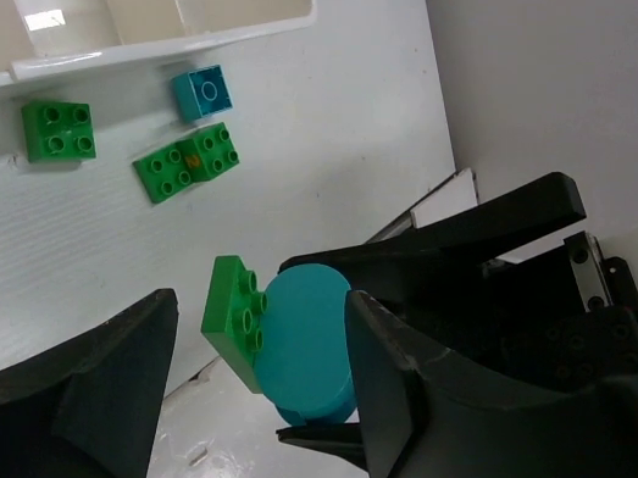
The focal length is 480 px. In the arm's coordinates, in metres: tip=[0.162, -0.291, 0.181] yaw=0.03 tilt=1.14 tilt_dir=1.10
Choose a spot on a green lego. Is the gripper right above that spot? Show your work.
Green lego: pixel (236, 306)
Spot straight below the gripper: (210, 294)
Offset right in the picture ≈ 0.010 m
Offset up in the picture ≈ -0.005 m
Picture right, in the arm's axes = (cos(yaw), sin(yaw)) = (cos(0.03), sin(0.03)) = (1.000, 0.030)
Picture up, in the arm's axes = (-sin(yaw), cos(yaw)) = (-0.030, 1.000)
Move = offset right × picture right + offset up × picture up = 0.010 × (1.000, 0.030) + (-0.005) × (-0.030, 1.000) = (0.010, -0.005) m
New position = tip + move = (0.162, -0.291) + (0.010, -0.005) = (0.172, -0.296) m
Distance to move = √(0.010² + (-0.005)²) = 0.011 m
Lined up (within 0.02 m)? 0.011 < 0.02, so yes
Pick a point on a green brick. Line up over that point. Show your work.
Green brick: pixel (162, 172)
Spot straight below the gripper: (210, 294)
Offset right in the picture ≈ 0.069 m (measured parallel to the ground, though from here the point appears left of the landing spot)
Offset up in the picture ≈ 0.072 m
Picture right, in the arm's axes = (cos(yaw), sin(yaw)) = (cos(0.03), sin(0.03)) = (1.000, 0.030)
Picture up, in the arm's axes = (-sin(yaw), cos(yaw)) = (-0.030, 1.000)
Move = offset right × picture right + offset up × picture up = 0.069 × (1.000, 0.030) + 0.072 × (-0.030, 1.000) = (0.067, 0.074) m
New position = tip + move = (0.162, -0.291) + (0.067, 0.074) = (0.229, -0.217) m
Distance to move = √(0.067² + 0.074²) = 0.100 m
Lined up already (within 0.02 m)? 0.100 ≥ 0.02, so no
